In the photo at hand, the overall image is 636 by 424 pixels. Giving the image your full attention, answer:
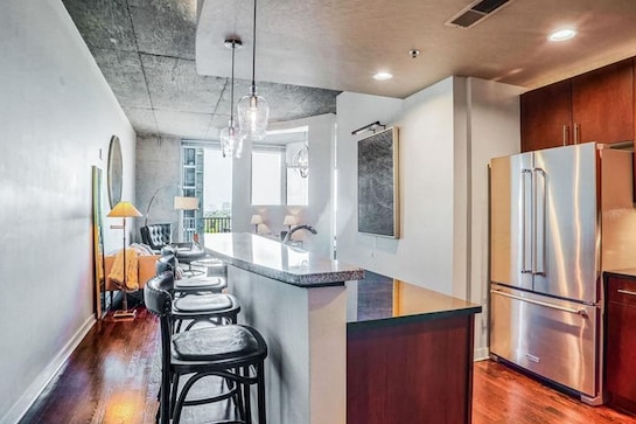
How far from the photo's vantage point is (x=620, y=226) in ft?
9.14

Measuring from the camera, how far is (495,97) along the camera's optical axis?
3.55m

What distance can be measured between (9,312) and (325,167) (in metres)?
5.54

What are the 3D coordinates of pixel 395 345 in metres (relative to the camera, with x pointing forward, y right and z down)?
(1.58, 0.30, 0.52)

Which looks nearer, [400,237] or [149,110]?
[400,237]

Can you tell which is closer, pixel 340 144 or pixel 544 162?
pixel 544 162

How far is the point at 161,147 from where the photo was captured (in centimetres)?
925

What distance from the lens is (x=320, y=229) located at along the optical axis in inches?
296

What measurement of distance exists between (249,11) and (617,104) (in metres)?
2.66

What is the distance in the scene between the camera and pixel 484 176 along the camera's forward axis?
11.6ft

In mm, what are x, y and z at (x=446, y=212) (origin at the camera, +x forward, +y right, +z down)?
(3460, 1119, -2)

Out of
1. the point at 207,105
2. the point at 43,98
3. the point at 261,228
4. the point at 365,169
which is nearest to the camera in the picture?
the point at 43,98

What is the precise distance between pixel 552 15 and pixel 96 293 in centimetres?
503

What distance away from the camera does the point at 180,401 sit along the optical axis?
5.48ft

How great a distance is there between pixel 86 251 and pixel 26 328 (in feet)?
5.96

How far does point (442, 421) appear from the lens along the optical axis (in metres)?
1.69

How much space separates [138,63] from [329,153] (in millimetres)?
3657

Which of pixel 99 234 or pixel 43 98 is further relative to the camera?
pixel 99 234

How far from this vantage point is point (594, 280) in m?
2.70

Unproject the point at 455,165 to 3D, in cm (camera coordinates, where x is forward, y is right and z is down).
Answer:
(340, 118, -40)

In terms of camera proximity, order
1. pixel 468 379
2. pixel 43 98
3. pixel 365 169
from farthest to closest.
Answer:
pixel 365 169 → pixel 43 98 → pixel 468 379

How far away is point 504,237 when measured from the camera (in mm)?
3370

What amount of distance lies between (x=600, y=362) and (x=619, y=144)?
5.12ft
